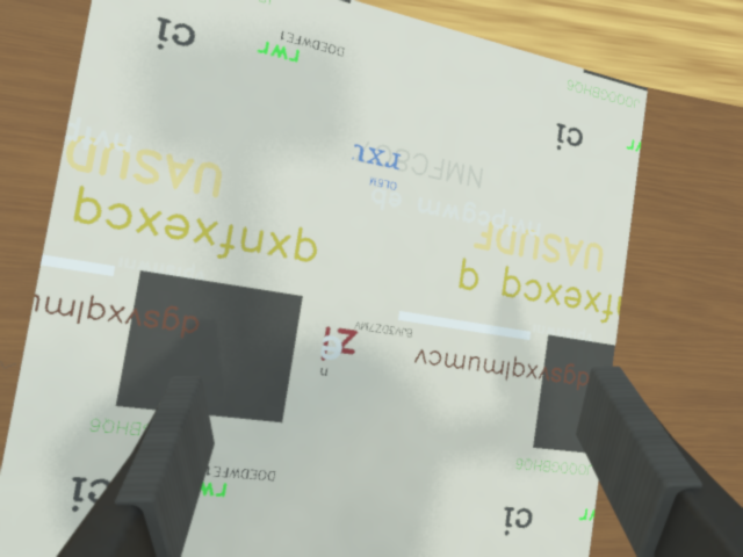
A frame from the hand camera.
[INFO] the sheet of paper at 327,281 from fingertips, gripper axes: 0.020 metres left, then 0.006 metres up, then 0.059 metres forward
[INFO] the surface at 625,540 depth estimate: 0.220 metres
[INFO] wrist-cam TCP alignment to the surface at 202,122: 0.061 metres left, then 0.057 metres up
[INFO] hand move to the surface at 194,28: 0.063 metres left, then 0.085 metres up, then 0.092 metres forward
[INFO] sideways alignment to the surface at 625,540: 0.096 metres right
